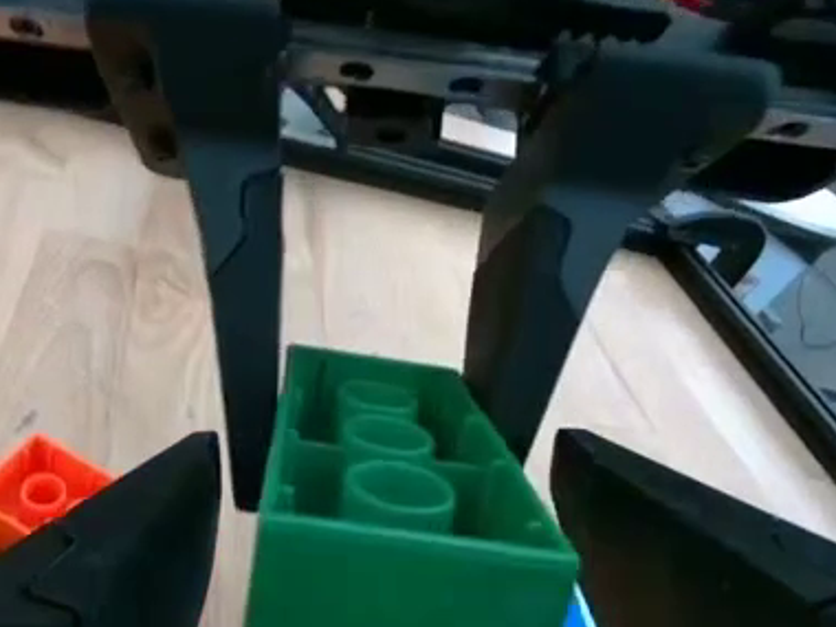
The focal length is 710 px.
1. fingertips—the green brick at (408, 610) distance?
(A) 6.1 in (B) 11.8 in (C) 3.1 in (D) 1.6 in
D
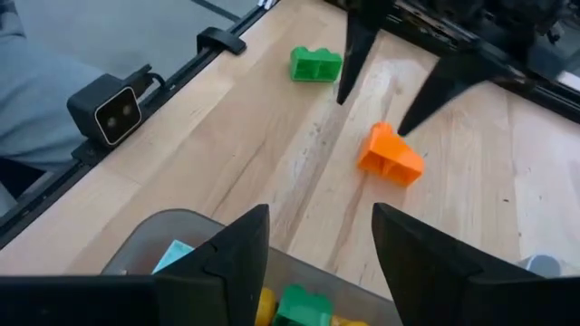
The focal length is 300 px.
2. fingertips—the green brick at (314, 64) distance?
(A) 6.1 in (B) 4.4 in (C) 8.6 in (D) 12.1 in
D
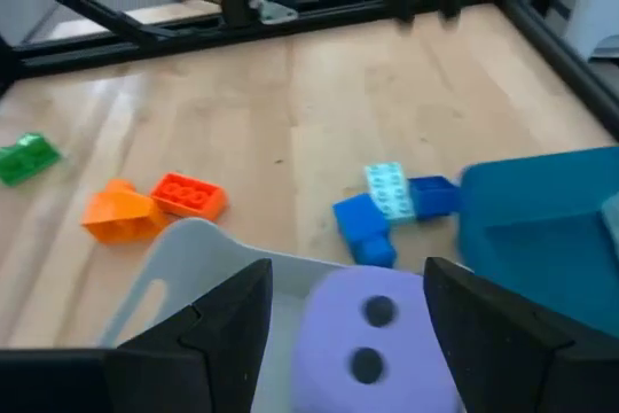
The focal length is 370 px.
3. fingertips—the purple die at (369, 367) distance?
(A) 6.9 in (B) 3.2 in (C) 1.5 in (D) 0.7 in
B
